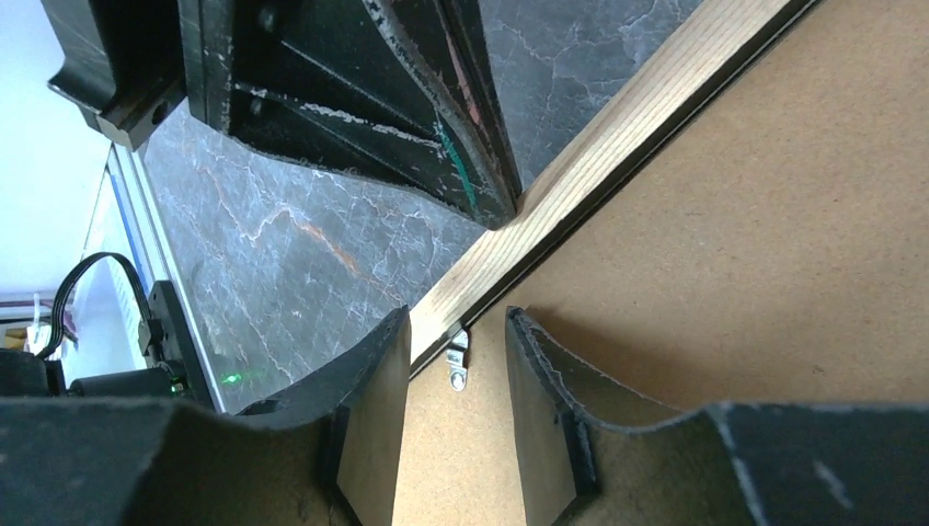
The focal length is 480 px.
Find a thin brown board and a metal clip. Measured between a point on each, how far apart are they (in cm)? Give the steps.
Thin brown board: pixel (730, 30), depth ≈ 10.6 cm
Metal clip: pixel (456, 350), depth ≈ 16.8 cm
Offset in the image plane ≈ 10.4 cm
Depth offset = 16.8 - 10.6 = 6.2 cm
Straight-line distance = √(offset in the image plane² + depth offset²) = √(10.4² + 6.2²) = 12.1 cm
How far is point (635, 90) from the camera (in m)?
0.119
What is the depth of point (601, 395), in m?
0.080
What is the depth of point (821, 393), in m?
0.102
